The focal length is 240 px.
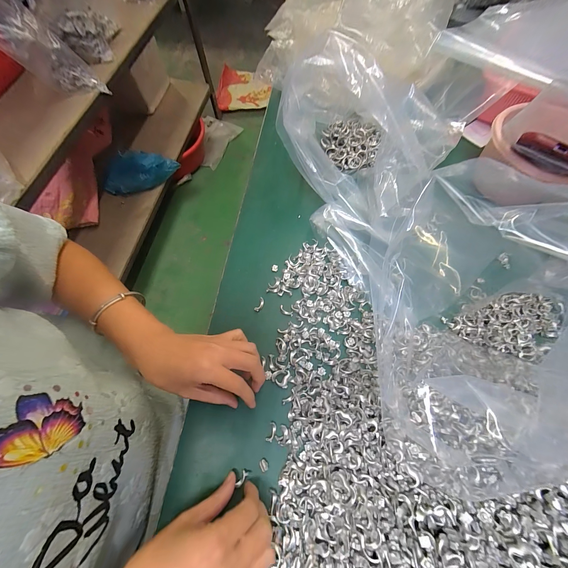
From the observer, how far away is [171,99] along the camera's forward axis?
1.227 m

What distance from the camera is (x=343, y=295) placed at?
0.327 metres

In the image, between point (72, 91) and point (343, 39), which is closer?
point (343, 39)

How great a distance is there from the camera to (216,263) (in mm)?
1087

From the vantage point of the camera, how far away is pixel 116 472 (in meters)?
0.205

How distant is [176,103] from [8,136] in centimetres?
75.0

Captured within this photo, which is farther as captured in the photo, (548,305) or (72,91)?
(72,91)

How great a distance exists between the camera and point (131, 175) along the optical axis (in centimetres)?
99.4

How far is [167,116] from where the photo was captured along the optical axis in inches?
48.35

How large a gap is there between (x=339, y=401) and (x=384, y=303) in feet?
0.412

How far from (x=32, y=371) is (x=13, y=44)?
0.898 m

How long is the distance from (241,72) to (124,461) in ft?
6.600

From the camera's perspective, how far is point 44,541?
5.44 inches

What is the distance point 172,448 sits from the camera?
1.090 ft

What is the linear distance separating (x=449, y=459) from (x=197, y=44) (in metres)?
1.879

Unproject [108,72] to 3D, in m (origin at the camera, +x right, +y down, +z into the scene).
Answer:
(-0.566, -0.681, 0.785)

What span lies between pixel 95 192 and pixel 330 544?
131.0 cm

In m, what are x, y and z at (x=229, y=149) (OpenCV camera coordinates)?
(-0.314, -0.782, 1.411)

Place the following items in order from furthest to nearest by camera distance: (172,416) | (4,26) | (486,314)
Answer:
(4,26), (172,416), (486,314)

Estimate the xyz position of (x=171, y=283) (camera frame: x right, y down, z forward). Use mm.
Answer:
(-478, -3, 1038)

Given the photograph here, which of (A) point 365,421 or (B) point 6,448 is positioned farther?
(A) point 365,421

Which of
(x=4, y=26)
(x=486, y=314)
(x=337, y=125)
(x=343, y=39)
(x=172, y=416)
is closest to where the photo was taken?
(x=343, y=39)

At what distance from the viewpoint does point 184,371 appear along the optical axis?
23.1cm
